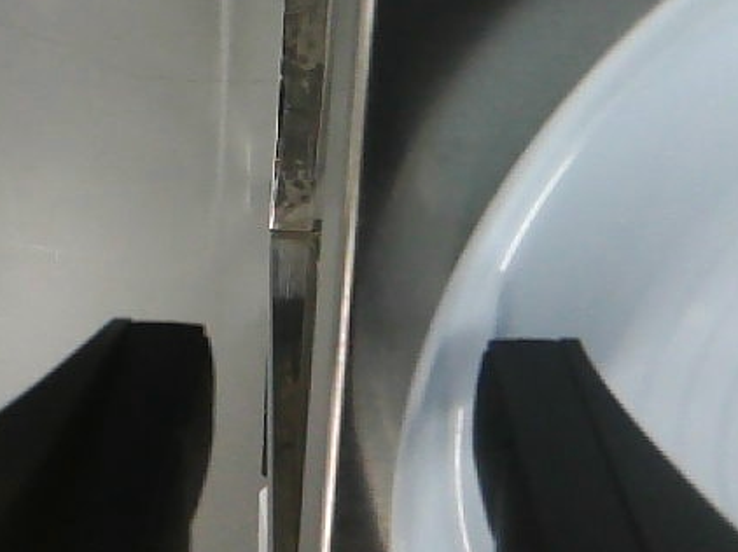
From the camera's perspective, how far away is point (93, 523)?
0.278 ft

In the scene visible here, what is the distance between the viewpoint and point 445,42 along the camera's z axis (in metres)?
0.11

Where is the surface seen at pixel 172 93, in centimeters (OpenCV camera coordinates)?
(-22.0, -20.4, 94.2)

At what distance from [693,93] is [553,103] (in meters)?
0.02

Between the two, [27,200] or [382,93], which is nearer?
[382,93]

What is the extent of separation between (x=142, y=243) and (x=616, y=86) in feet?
2.94

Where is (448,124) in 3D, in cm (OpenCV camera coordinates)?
(1.0, -1.9, 11.0)

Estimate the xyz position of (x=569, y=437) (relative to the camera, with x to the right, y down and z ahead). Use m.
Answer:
(0.021, 0.017, 0.095)

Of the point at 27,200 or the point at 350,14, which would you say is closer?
the point at 350,14

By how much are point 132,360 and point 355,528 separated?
0.154ft

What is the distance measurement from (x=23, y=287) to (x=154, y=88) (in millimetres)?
261

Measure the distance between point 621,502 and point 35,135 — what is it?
3.014ft

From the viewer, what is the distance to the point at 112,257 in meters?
0.95

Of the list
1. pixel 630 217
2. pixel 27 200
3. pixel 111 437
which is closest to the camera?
pixel 111 437

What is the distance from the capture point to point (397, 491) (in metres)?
0.13

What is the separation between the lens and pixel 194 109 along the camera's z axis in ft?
3.10

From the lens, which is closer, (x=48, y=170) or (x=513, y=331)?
(x=513, y=331)

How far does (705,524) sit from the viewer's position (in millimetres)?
83

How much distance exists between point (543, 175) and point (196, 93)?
878 millimetres

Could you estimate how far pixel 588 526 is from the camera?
3.28 inches

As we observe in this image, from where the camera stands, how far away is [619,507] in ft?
0.28

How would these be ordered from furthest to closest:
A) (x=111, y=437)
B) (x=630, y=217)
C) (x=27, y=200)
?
1. (x=27, y=200)
2. (x=630, y=217)
3. (x=111, y=437)

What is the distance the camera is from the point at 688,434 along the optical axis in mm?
132
